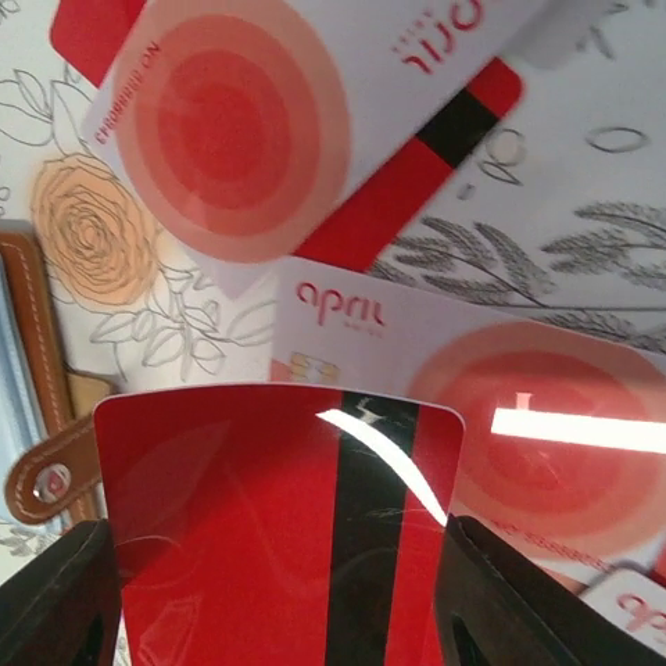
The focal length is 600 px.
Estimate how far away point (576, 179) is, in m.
0.098
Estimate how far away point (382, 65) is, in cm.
10.2
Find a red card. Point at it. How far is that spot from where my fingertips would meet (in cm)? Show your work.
Where the fingertips would meet: pixel (283, 550), depth ≈ 9.5 cm
Red card: pixel (279, 482), depth ≈ 8.6 cm
Ahead = object depth - fingertip depth = 8.6 - 9.5 = -0.9 cm
Right of the fingertips ≈ -0.1 cm
Down from the fingertips ≈ -1.3 cm
Distance = sqrt(ahead^2 + right^2 + down^2) = sqrt((-0.9)^2 + (-0.1)^2 + (-1.3)^2) = 1.6 cm
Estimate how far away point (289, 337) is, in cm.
13.4
